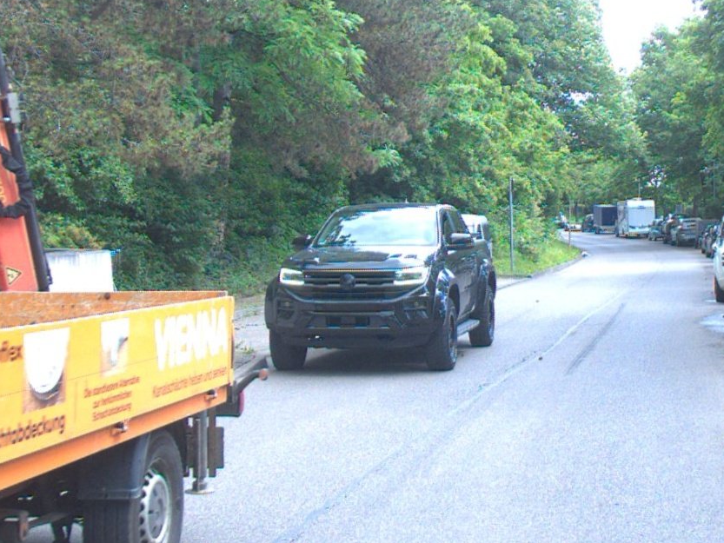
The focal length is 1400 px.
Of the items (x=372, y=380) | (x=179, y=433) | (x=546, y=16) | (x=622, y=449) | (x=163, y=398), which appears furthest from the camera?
(x=546, y=16)

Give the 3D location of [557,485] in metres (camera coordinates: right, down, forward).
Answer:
(1.18, 1.23, 8.43)

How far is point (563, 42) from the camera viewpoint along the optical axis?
7464 cm

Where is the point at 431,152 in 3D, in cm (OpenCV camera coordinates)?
(216, -352, 4357)

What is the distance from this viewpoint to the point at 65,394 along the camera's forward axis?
191 inches

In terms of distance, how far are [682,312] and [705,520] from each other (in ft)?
58.7

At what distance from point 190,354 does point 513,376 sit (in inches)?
348

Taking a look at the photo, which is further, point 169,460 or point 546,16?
point 546,16

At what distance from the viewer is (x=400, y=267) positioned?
15135mm

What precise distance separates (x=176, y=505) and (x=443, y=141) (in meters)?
38.6

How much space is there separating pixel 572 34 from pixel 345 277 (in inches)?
2508

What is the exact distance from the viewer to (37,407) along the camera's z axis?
15.3 feet

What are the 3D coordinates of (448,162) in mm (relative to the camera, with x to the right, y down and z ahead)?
(2707, -3276, 43878)

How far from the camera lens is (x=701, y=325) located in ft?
70.3

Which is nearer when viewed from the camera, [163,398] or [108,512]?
[163,398]

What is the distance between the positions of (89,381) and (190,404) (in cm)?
124

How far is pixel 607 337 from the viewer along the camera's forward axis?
19.6 meters

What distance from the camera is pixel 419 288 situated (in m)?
15.3

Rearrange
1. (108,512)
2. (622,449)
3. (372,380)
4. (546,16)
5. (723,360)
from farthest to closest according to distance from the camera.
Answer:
(546,16), (723,360), (372,380), (622,449), (108,512)

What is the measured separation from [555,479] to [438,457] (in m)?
1.20

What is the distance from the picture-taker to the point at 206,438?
6732mm

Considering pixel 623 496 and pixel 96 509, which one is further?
pixel 623 496

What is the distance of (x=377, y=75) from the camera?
30819 millimetres
